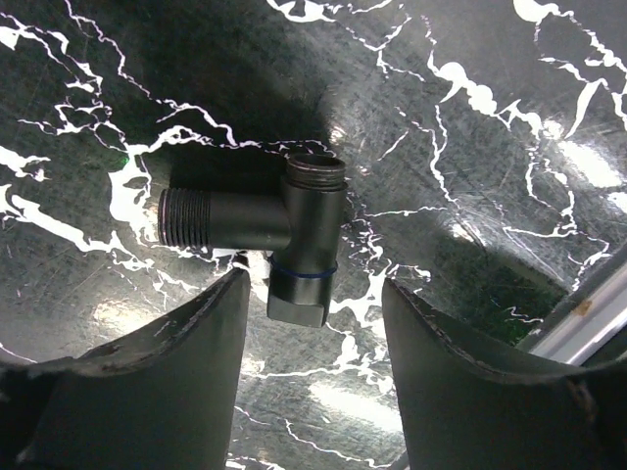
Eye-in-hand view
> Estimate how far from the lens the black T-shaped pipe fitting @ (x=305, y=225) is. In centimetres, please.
12.8
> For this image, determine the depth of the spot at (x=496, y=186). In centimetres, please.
16.4
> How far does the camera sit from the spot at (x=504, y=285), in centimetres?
19.1
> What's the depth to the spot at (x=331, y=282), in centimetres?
14.3
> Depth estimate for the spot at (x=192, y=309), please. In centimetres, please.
11.3
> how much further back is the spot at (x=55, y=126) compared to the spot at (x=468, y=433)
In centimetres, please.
5.9
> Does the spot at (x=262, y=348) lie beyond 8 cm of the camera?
Yes
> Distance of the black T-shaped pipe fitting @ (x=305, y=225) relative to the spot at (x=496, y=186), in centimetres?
9.0
